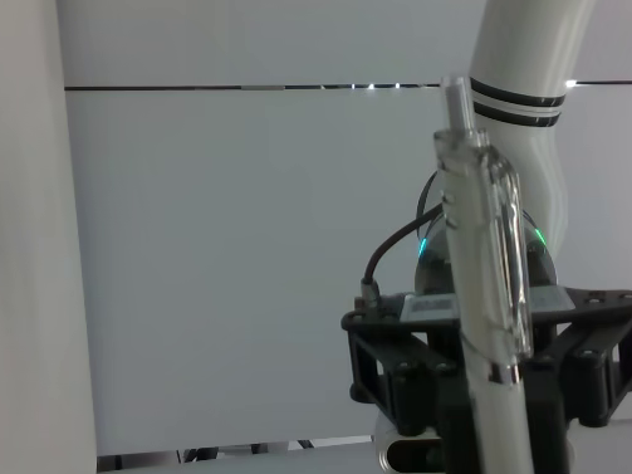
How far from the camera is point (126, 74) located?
77.5cm

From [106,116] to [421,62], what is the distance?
1.096ft

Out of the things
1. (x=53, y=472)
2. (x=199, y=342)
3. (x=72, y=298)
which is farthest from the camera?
(x=199, y=342)

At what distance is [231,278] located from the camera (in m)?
0.85

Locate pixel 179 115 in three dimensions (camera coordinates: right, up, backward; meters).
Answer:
(-0.143, 0.127, -0.796)

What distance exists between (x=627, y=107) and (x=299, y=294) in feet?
1.39

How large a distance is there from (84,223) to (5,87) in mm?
300

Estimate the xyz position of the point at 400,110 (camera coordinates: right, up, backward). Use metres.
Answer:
(0.091, 0.137, -0.817)

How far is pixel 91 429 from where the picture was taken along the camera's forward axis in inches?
32.81

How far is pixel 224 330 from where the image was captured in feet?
2.83

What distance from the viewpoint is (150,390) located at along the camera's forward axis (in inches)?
34.41

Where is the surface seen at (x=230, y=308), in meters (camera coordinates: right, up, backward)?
(-0.096, -0.080, -0.856)

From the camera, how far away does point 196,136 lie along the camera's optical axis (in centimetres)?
80.3

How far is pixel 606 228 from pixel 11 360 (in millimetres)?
656

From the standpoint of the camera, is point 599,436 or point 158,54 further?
point 599,436

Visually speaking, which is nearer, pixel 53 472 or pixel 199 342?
pixel 53 472

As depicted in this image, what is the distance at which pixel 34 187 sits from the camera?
1.984ft

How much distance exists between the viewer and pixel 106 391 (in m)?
0.87

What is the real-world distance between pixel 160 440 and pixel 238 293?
198 mm

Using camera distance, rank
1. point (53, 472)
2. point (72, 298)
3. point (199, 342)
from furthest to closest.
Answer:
point (199, 342) → point (72, 298) → point (53, 472)

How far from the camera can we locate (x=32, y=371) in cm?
58.3

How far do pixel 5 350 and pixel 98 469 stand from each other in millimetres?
417

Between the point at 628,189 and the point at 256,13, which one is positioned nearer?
the point at 256,13
